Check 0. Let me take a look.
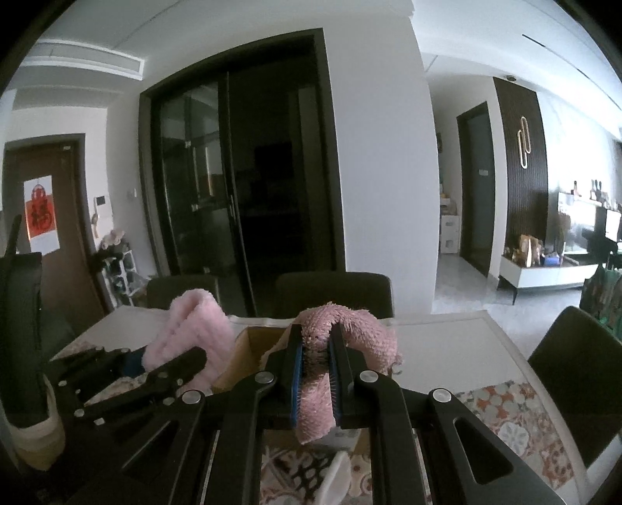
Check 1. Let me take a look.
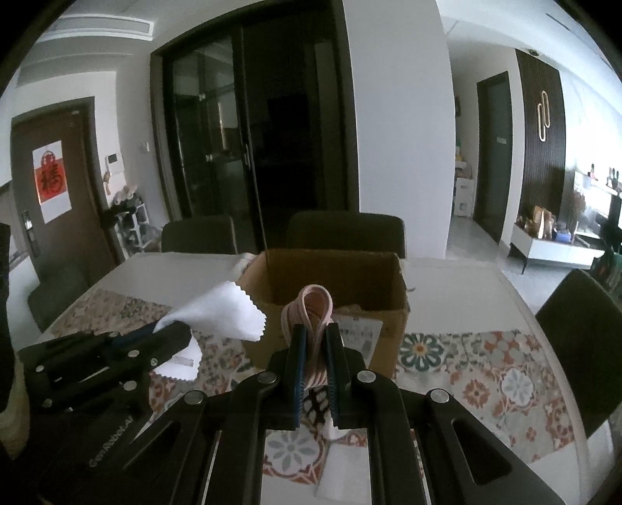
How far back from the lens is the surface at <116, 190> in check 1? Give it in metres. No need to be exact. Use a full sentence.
The photo places the surface at <116, 190> in check 1 at a depth of 1.6 metres.
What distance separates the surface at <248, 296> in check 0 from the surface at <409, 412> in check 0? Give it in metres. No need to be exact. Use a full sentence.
Measured in 3D, the distance from the surface at <248, 296> in check 0 to the surface at <409, 412> in check 0 is 1.9 metres.
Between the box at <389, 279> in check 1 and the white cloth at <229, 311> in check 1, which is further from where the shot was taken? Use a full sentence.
In terms of distance to the camera, between the white cloth at <229, 311> in check 1 and the box at <389, 279> in check 1 the larger belongs to the box.
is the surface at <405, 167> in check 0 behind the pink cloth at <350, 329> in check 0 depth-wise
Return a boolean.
True
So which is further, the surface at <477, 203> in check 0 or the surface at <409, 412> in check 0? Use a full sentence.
Between the surface at <477, 203> in check 0 and the surface at <409, 412> in check 0, the object deeper in the scene is the surface at <477, 203> in check 0.
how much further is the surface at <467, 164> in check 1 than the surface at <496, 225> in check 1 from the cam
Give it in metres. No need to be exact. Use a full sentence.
The surface at <467, 164> in check 1 sits deeper in the scene than the surface at <496, 225> in check 1, by 0.5 metres.
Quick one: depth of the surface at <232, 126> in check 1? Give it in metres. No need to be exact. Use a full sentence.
The distance between the lens and the surface at <232, 126> in check 1 is 1.4 metres.
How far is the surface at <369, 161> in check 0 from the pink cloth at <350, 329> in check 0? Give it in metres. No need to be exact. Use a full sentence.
The pink cloth at <350, 329> in check 0 lies at a distance from the surface at <369, 161> in check 0 of about 1.3 metres.
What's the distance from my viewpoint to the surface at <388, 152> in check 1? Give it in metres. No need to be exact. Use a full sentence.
The surface at <388, 152> in check 1 appears at a camera distance of 1.2 metres.
